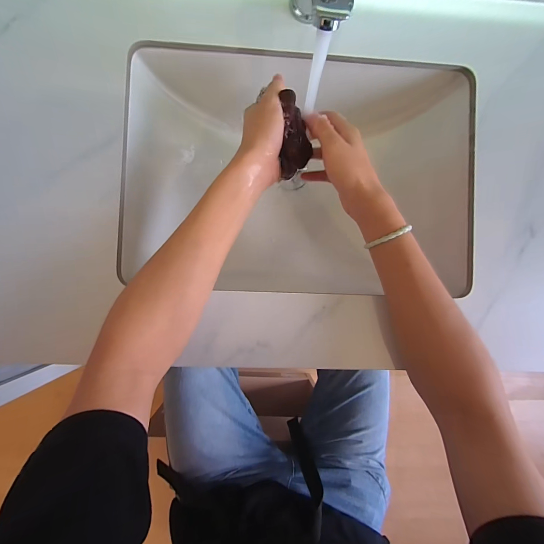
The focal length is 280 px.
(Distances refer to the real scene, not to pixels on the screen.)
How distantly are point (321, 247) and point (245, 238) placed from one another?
12.4 cm

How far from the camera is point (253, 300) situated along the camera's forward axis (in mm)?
342

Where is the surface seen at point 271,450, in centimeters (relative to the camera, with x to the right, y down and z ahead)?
(-0.1, 37.8, 58.9)

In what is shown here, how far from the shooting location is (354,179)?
0.304 metres

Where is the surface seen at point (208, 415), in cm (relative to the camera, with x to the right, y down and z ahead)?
(-12.7, 28.8, 55.6)

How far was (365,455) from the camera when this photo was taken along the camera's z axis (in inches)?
21.95

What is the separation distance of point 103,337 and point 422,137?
51.5cm

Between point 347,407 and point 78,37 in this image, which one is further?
point 347,407

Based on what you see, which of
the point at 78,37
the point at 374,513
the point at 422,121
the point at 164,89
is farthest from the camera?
the point at 374,513

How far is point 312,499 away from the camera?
0.474 metres

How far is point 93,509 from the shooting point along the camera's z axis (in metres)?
0.276

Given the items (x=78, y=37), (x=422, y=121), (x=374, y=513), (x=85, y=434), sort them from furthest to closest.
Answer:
(x=374, y=513) → (x=422, y=121) → (x=78, y=37) → (x=85, y=434)

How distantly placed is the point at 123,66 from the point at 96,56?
0.099ft

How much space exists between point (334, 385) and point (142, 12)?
0.707 metres

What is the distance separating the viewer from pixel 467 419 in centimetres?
27.0

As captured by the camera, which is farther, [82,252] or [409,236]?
[82,252]

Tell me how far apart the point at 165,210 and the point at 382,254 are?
0.311m

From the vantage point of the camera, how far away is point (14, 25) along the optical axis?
323mm

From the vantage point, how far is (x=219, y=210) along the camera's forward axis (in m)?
0.302

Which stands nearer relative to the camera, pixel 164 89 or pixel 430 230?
pixel 164 89

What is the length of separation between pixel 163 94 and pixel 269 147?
0.207 m

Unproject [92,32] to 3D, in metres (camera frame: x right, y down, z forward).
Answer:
(-0.213, -0.284, 0.330)

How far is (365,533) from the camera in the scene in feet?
1.618
